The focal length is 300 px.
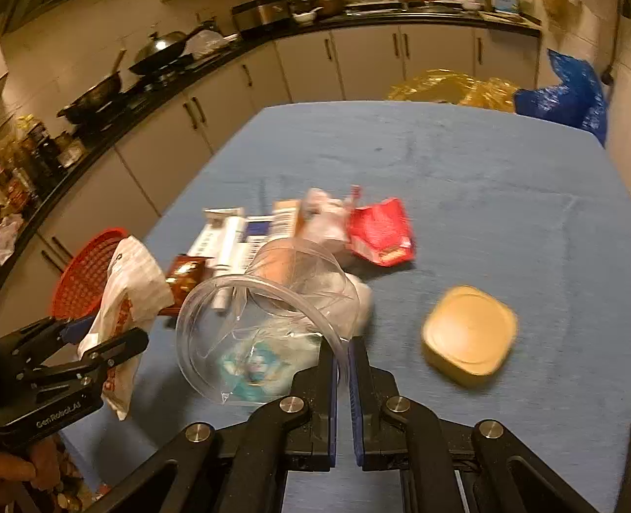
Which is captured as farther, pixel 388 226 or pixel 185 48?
pixel 185 48

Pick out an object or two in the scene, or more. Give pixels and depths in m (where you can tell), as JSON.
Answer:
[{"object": "red packet", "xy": [382, 232], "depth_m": 0.291}, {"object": "tan square lid", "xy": [470, 330], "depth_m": 0.193}, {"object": "clear plastic cup", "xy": [265, 315]}]

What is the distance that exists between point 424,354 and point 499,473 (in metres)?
0.173

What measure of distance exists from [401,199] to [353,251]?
0.121m

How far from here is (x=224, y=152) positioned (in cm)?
51.7

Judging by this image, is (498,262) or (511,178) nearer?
(498,262)

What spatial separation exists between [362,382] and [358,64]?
1712mm

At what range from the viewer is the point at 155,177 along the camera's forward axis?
1016mm

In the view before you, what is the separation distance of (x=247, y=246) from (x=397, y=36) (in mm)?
1490

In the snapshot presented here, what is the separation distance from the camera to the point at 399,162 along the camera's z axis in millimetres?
383

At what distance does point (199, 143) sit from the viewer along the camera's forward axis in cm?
118.6

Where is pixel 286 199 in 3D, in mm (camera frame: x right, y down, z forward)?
(-38, -73, 383)

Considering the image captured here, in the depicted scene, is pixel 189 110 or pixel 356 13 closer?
pixel 189 110

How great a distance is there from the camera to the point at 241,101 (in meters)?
1.357

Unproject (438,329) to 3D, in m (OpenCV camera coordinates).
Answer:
(0.088, 0.052, 0.200)

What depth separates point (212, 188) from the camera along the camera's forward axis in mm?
445

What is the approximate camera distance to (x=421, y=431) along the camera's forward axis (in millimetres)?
64

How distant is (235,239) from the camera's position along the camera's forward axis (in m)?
0.303
